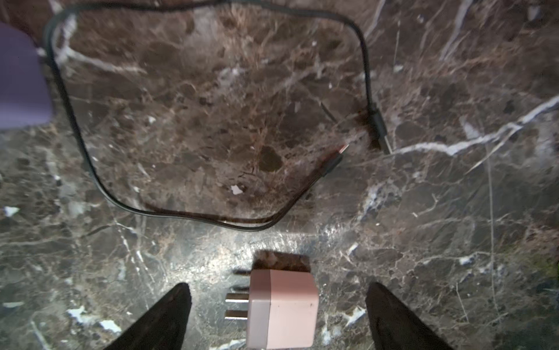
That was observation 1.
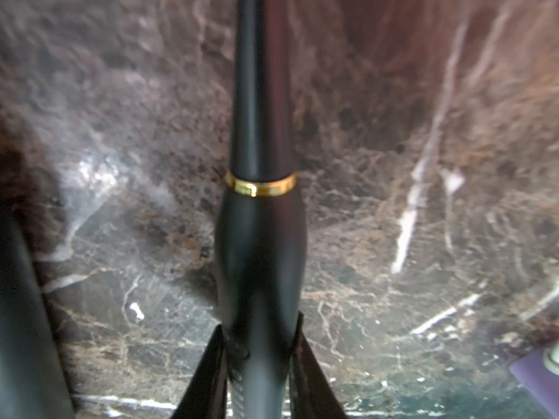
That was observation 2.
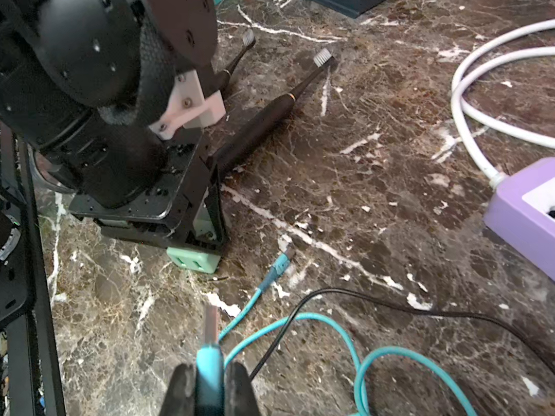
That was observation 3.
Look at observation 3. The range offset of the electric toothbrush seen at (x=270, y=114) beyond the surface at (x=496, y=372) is 13 cm.
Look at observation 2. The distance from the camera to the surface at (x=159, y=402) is 12 cm.
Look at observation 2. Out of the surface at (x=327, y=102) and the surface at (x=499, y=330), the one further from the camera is the surface at (x=499, y=330).
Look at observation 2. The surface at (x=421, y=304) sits 13 cm from the camera.
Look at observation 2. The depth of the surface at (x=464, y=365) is 18 cm.
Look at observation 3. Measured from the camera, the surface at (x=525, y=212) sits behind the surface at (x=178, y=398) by 17 cm.
